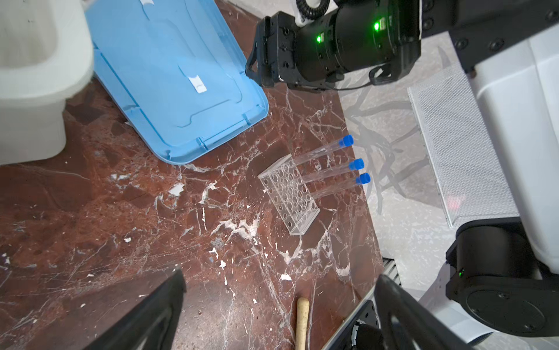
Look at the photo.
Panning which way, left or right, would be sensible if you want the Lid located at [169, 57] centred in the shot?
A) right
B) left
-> B)
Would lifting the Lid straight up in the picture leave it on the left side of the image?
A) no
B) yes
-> B)
